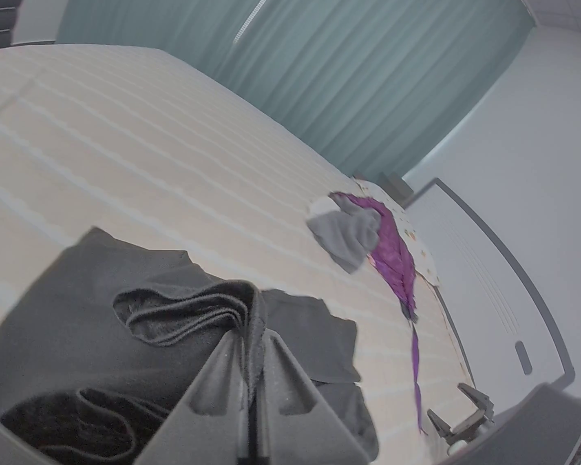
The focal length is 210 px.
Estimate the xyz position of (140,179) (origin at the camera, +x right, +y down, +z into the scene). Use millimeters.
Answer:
(-210, -75, 245)

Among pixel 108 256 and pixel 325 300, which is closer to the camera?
pixel 108 256

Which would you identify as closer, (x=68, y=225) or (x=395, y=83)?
(x=68, y=225)

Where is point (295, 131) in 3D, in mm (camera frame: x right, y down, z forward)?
(54, -759, 1514)

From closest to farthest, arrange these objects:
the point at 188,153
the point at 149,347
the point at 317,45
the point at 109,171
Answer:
the point at 149,347 → the point at 109,171 → the point at 188,153 → the point at 317,45

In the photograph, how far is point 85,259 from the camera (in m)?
0.127

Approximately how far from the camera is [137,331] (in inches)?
5.06

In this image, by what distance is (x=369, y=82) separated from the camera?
1.271 metres

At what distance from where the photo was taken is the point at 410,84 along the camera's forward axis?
125.9 cm

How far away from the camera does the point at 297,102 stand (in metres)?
1.372

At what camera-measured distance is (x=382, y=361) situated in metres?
0.368

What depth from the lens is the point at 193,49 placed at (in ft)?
3.501

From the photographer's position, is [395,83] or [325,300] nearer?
[325,300]

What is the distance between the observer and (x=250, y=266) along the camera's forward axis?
0.960 feet

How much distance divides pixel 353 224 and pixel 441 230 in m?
1.055

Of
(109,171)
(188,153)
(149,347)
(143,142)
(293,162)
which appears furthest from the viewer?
(293,162)

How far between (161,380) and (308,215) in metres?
0.469

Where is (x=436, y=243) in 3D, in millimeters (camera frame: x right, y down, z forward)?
(890, 70, 1176)

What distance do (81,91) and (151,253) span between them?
1.377ft

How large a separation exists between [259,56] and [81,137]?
1.415m

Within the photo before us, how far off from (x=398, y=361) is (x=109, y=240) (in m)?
0.560

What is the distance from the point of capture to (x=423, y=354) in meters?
0.514

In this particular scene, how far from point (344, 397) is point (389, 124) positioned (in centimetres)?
175.9
